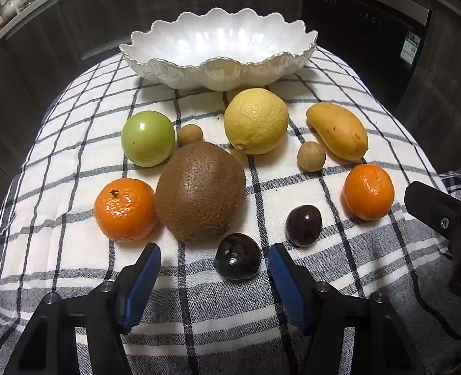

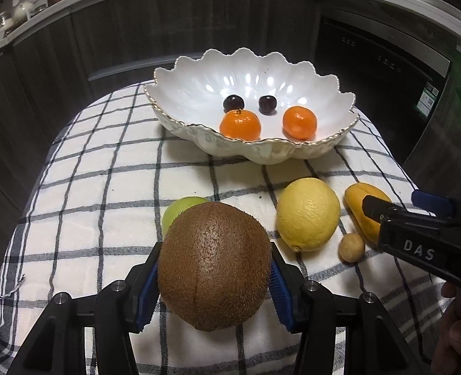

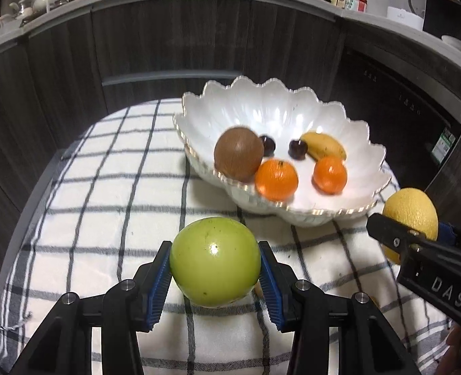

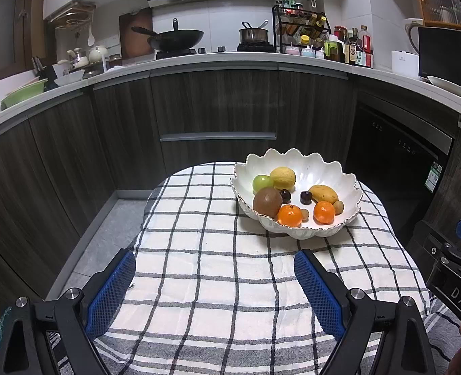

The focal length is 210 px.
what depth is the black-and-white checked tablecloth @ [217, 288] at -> 291 millimetres
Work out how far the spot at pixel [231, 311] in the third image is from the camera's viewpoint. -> 154 millimetres
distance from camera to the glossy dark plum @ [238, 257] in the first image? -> 116 millimetres
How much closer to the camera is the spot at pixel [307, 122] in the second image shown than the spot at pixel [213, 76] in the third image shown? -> 498 millimetres
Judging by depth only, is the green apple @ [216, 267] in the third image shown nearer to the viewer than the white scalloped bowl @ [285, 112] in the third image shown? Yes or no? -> yes
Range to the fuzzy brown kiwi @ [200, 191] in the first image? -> 115 millimetres
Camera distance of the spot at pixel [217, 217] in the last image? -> 427 millimetres
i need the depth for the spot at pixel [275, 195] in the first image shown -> 163 millimetres
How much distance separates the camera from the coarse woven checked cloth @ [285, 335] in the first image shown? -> 106 millimetres
